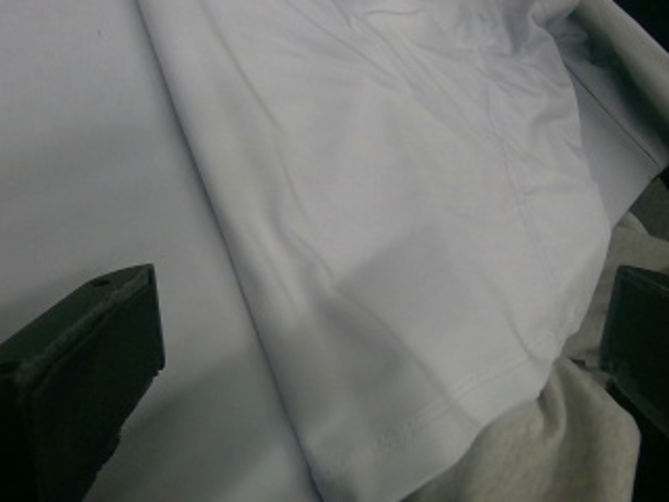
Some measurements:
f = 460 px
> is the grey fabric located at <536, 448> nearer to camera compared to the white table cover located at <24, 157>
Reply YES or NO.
NO
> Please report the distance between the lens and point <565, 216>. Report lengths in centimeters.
Looks like 21.3 cm.
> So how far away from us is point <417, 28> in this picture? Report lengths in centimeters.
Roughly 20.9 cm.
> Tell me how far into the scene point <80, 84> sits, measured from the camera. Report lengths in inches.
5.1 in.
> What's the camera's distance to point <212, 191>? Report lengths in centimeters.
Roughly 13.6 cm.
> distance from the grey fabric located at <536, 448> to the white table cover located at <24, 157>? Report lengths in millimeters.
Around 271 mm, point to point.
